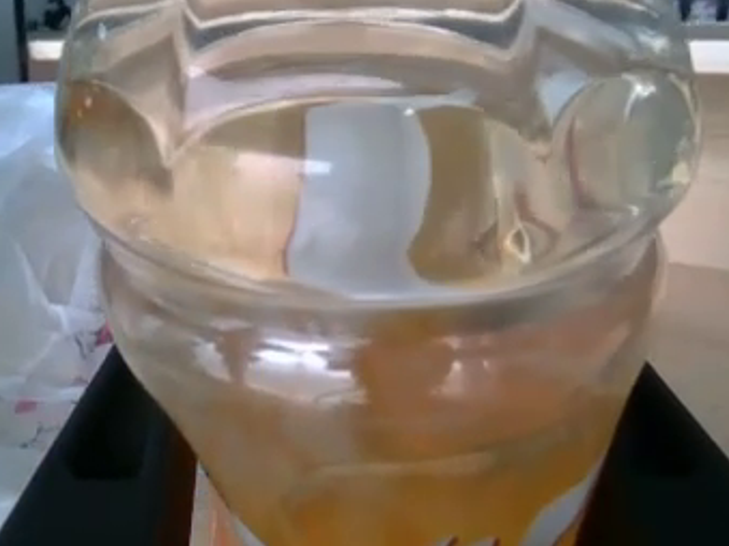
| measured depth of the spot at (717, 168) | 0.521m |
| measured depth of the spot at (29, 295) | 0.474m |
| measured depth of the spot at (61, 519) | 0.072m |
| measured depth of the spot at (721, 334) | 0.484m |
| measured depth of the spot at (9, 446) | 0.362m |
